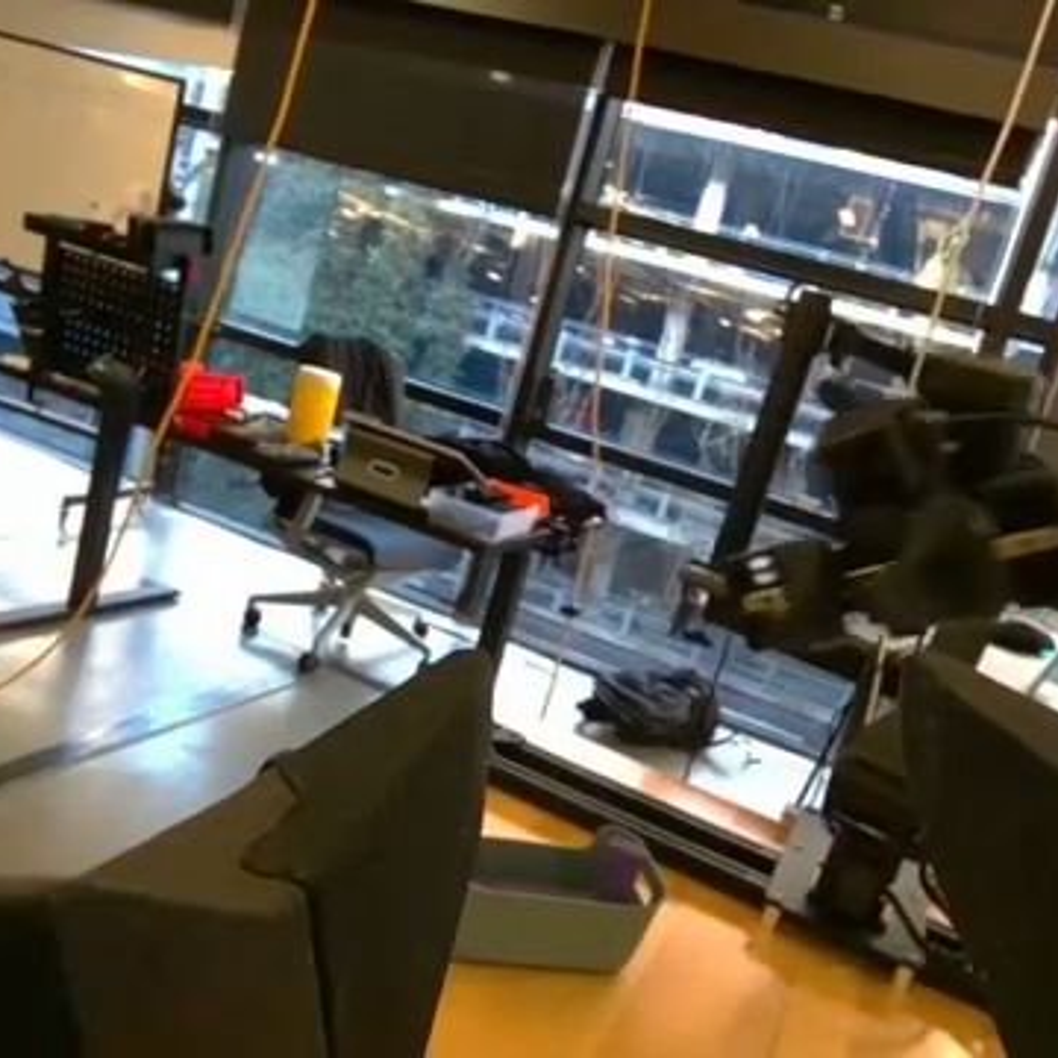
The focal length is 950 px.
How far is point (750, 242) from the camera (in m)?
3.45
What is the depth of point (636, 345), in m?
3.64
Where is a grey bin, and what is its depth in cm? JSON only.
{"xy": [559, 900], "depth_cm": 59.9}
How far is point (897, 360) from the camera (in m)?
1.25
